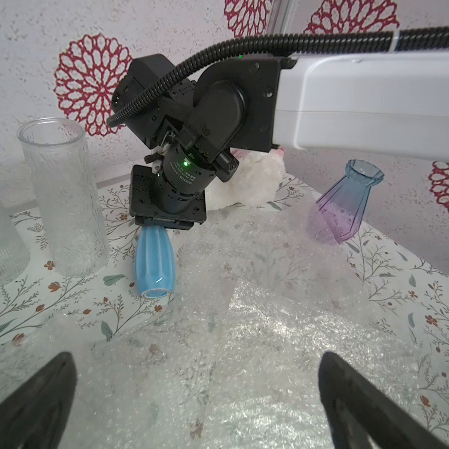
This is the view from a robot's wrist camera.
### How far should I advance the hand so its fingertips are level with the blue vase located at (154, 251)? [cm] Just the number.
22.5

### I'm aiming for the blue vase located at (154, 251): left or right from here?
left

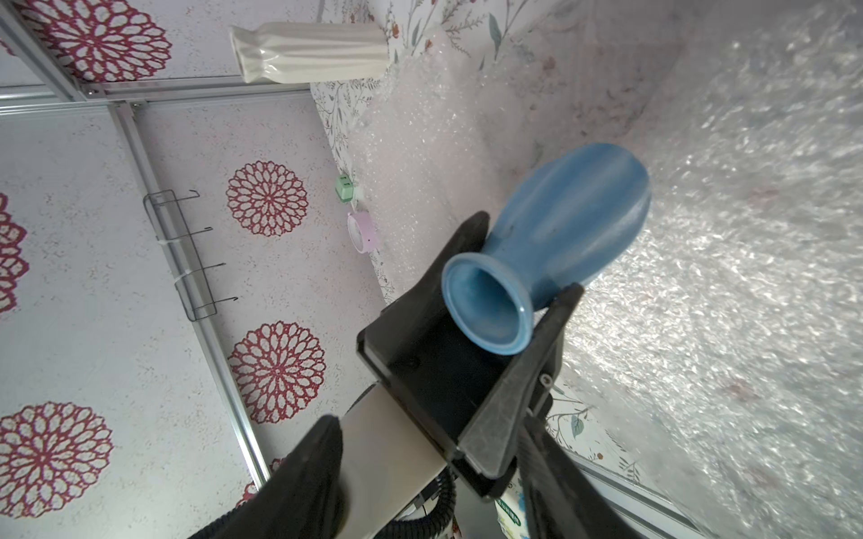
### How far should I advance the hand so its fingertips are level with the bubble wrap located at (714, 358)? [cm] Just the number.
10.1

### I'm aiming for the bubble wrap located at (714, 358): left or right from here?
right

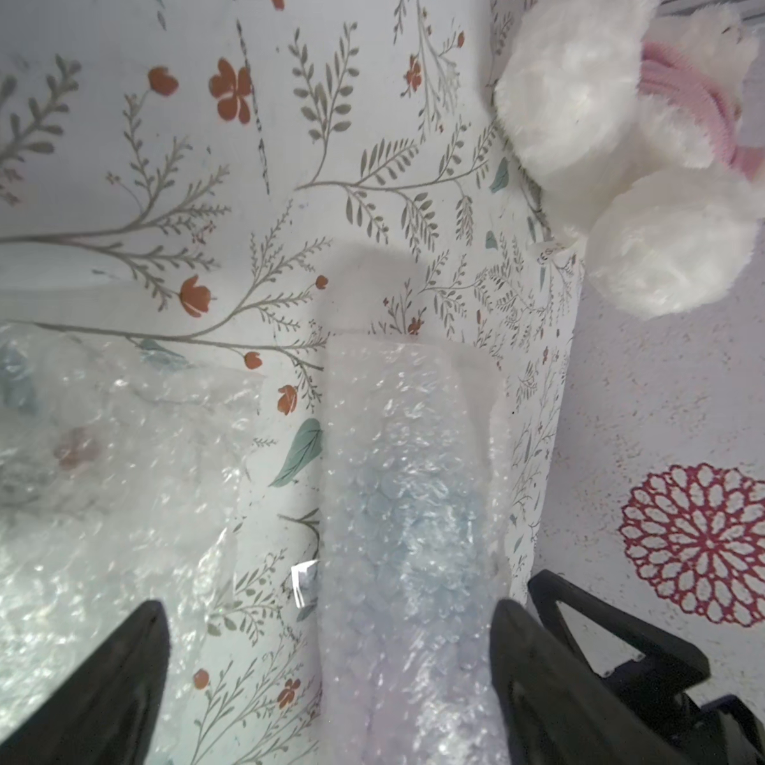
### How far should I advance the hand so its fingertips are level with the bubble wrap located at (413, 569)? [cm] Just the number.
5.9

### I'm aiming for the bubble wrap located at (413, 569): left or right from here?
right

